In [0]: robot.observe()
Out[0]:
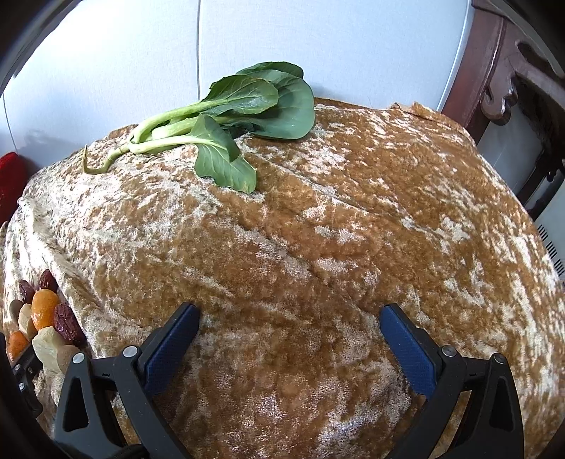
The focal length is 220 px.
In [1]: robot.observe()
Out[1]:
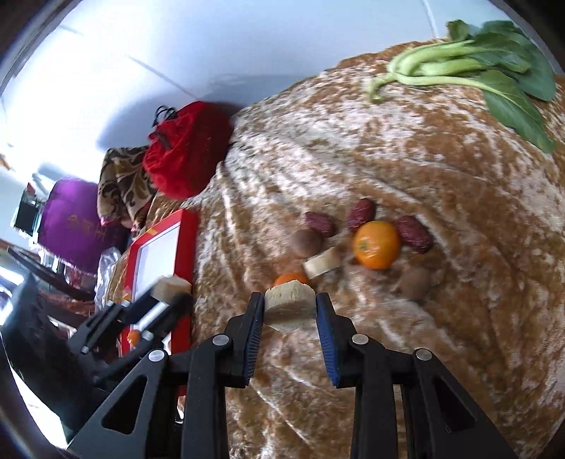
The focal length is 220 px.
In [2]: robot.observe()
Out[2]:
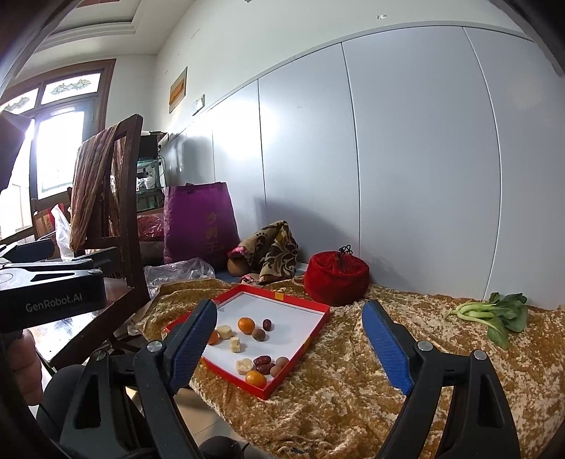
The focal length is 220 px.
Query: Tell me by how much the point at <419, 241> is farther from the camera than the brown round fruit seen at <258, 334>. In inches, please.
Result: 3.6 inches.
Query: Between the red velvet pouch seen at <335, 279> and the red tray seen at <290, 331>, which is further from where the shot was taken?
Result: The red velvet pouch.
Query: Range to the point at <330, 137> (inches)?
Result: 22.4 inches.
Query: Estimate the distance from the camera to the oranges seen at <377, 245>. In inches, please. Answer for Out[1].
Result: 5.2 inches.
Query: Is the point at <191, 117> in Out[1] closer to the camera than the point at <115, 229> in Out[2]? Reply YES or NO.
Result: YES.
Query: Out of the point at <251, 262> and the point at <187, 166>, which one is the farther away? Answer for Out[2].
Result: The point at <187, 166>.
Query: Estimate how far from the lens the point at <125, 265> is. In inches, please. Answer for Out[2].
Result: 17.6 inches.
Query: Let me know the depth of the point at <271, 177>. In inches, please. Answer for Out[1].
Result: 8.9 inches.
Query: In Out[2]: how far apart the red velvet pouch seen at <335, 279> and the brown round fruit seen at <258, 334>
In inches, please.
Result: 8.6 inches.
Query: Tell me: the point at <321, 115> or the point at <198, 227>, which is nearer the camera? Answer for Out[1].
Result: The point at <321, 115>.
